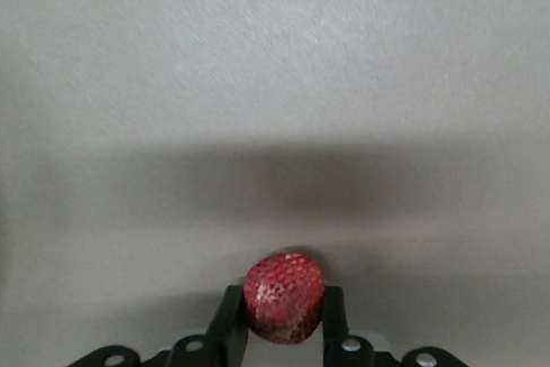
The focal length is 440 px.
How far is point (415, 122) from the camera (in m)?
0.162
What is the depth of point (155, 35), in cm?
15.6
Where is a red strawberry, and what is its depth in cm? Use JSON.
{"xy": [285, 284], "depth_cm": 14.8}
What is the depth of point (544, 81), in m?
0.161
